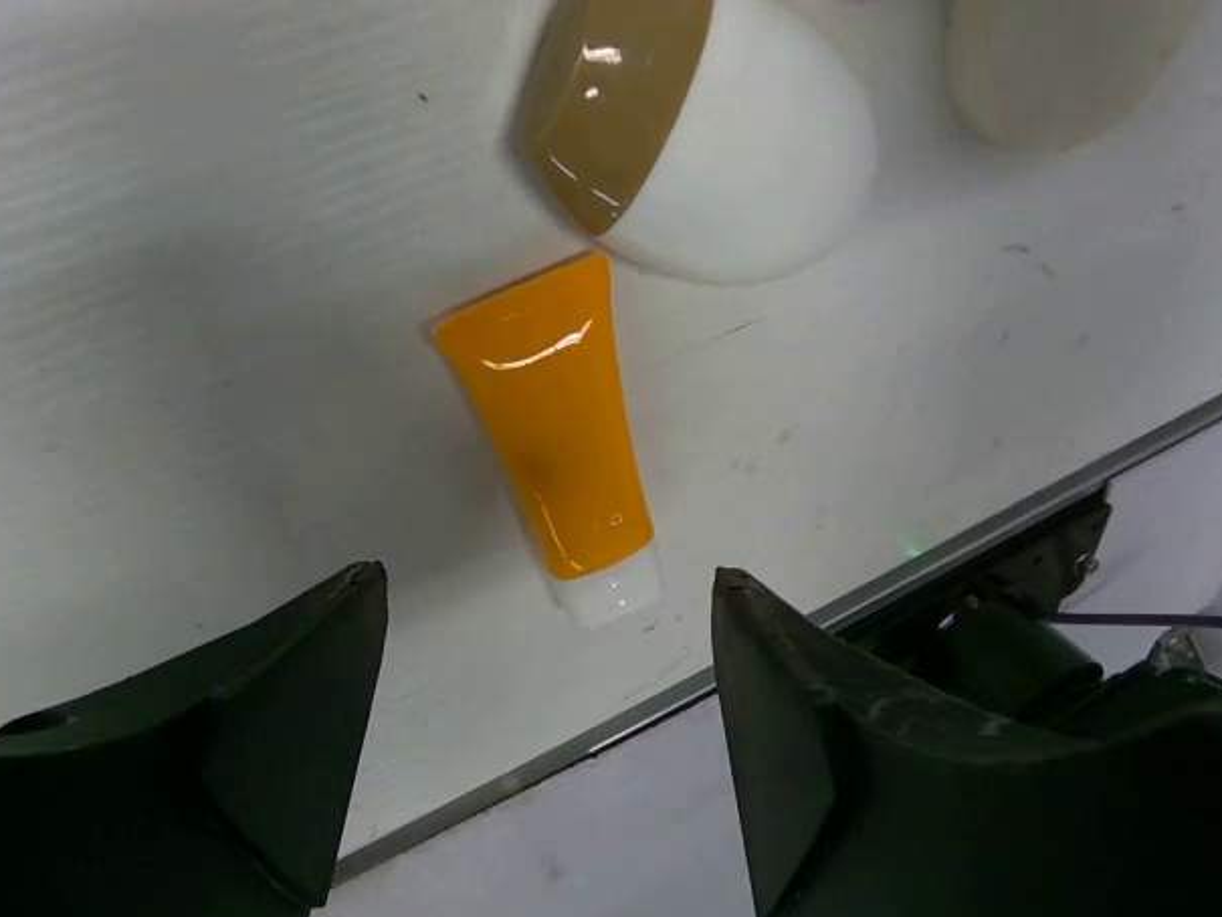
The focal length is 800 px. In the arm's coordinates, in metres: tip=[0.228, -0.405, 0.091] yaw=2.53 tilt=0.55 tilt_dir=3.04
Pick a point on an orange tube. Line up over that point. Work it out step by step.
Orange tube: at (550, 435)
Going straight down, the gripper lands at: (419, 410)
Gap right in the image ≈ 0.029 m
Gap up in the image ≈ -0.008 m
Image right, in the arm's axes = (cos(yaw), sin(yaw)) = (cos(2.53), sin(2.53)) = (-0.819, 0.574)
Image up, in the arm's axes = (-sin(yaw), cos(yaw)) = (-0.574, -0.819)
Move = gap right × image right + gap up × image up = 0.029 × (-0.819, 0.574) + (-0.008) × (-0.574, -0.819) = (-0.019, 0.023) m
Target = tip + move = (0.228, -0.405) + (-0.019, 0.023) = (0.209, -0.382) m
Distance to move = √((-0.019)² + 0.023²) = 0.030 m
Lined up before moving (within 0.02 m)? 0.030 ≥ 0.02, so no
